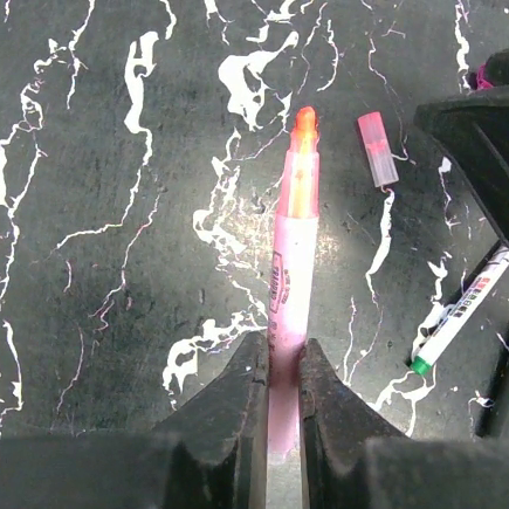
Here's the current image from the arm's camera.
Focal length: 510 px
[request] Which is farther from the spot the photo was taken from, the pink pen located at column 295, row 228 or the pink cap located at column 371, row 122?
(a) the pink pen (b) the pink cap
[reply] (b) the pink cap
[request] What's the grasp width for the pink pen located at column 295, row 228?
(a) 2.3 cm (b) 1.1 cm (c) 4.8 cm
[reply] (b) 1.1 cm
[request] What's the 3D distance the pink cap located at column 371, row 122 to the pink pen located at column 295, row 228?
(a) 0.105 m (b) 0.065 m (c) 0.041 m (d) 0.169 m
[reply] (d) 0.169 m
